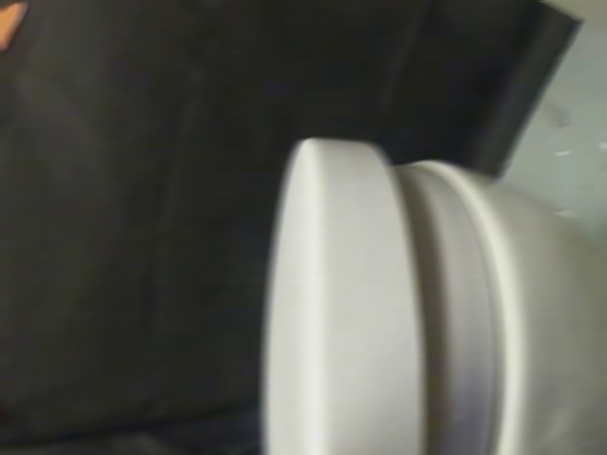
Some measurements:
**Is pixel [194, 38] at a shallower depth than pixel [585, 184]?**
no

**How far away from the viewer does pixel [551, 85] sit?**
Close to 82.1 cm.

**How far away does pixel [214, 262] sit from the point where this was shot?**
It's roughly 104.3 cm from the lens.

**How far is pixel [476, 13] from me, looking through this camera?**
Approximately 89.2 cm.

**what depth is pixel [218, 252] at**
The depth is 103.5 cm.

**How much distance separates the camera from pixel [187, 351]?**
Pixel [187, 351] sits about 112.7 cm away.

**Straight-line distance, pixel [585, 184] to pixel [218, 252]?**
Somewhere around 75.5 cm.

